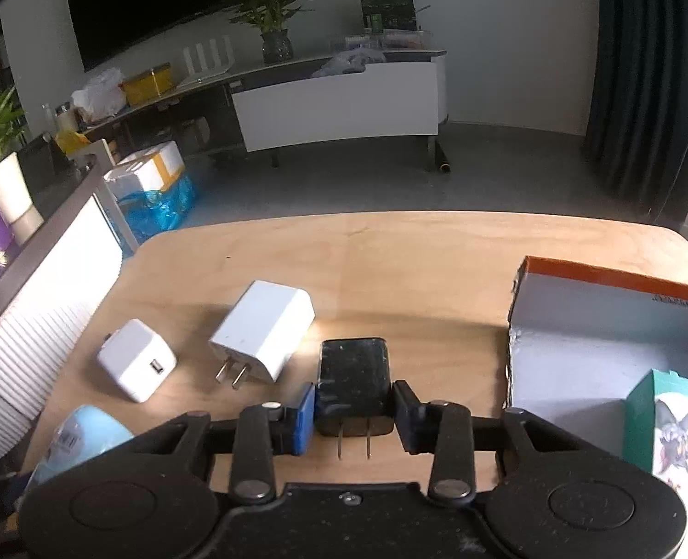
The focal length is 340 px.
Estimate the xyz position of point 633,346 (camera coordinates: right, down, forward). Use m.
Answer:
(0.170, 0.035, 0.144)

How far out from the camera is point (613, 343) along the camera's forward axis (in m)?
0.149

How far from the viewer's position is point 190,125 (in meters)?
1.151

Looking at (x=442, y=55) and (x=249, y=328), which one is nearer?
(x=249, y=328)

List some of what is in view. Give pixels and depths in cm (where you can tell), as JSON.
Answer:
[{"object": "teal carton", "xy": [672, 426]}, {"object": "black charger", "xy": [353, 383], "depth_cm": 12.7}]

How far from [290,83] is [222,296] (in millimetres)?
806

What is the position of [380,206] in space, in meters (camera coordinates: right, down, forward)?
(0.102, -0.207, 0.955)

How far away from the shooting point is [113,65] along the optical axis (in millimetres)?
1064

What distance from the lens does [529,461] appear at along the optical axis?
5.7 cm

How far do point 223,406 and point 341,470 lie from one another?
7.2 centimetres

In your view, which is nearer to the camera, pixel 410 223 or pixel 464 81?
pixel 410 223

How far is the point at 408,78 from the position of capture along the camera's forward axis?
2.575 ft

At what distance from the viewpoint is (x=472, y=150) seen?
1193 millimetres

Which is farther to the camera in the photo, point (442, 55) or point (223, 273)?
point (442, 55)

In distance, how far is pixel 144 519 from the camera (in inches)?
1.55

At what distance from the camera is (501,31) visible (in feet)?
3.070

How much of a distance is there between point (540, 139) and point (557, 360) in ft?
4.693

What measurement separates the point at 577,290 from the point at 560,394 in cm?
5.3
